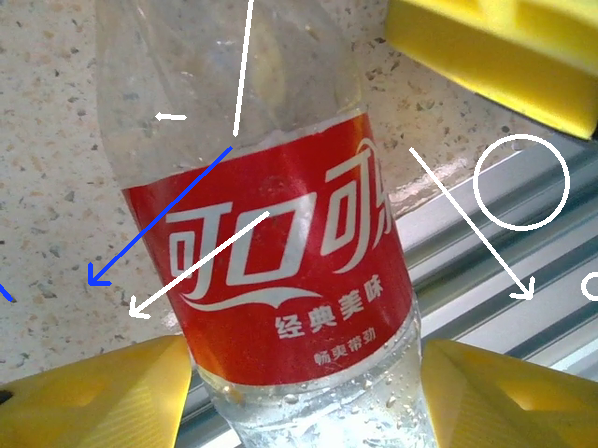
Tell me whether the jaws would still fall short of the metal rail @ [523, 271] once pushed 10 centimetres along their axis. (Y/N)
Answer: N
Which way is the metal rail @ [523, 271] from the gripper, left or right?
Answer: right
